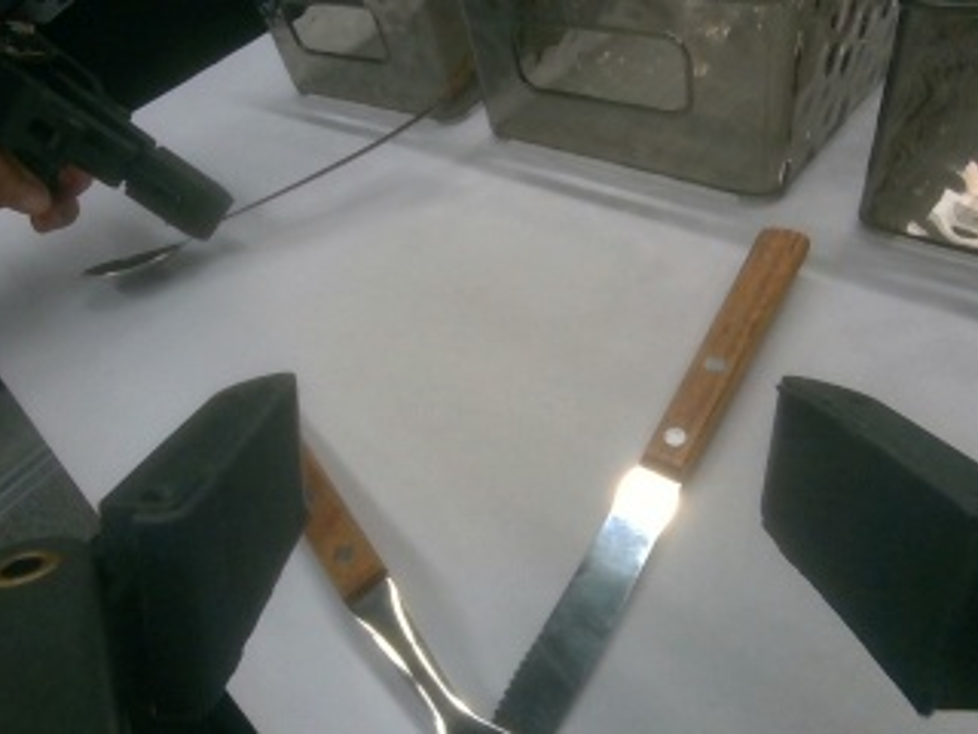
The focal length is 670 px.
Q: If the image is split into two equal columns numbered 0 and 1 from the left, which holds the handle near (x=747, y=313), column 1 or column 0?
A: Column 1.
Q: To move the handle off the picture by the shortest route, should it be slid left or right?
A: Right.
